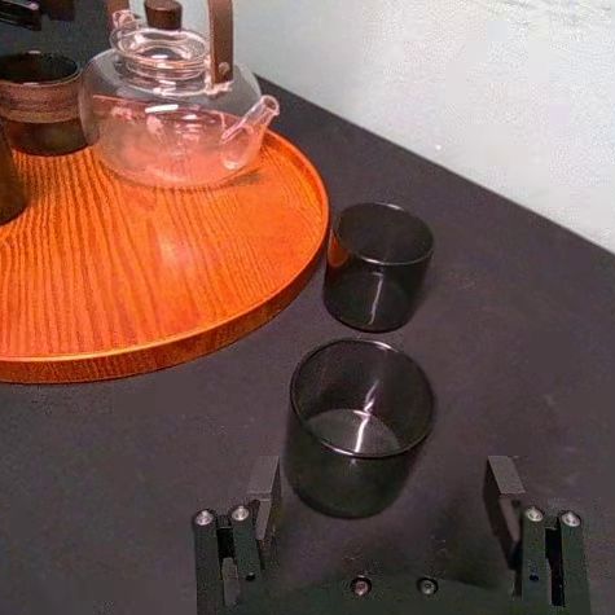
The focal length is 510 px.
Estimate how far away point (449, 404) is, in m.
0.298
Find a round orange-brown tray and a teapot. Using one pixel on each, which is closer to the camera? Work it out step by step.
Round orange-brown tray: pixel (117, 279), depth: about 32.7 cm
Teapot: pixel (174, 115), depth: about 36.5 cm
Depths: 32.7 < 36.5
Closer: round orange-brown tray
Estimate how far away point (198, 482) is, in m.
0.241
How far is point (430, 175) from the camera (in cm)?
49.5
